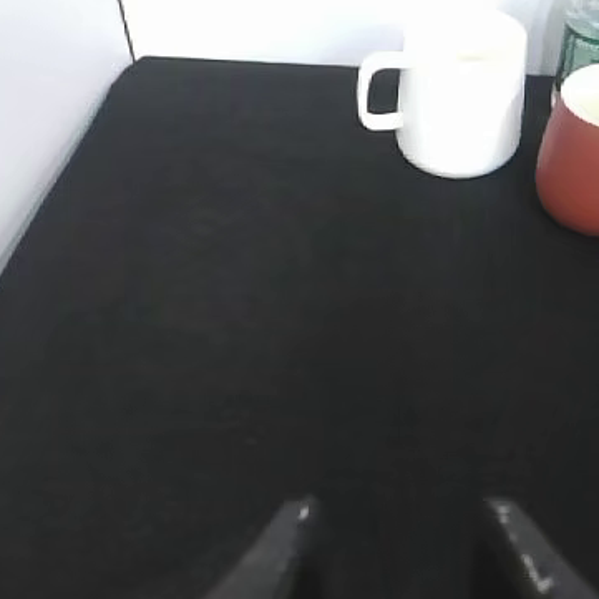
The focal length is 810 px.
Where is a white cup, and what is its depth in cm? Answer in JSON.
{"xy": [455, 123], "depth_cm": 53.9}
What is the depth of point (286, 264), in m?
0.494
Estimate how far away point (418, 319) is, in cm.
46.3
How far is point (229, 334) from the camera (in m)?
0.454
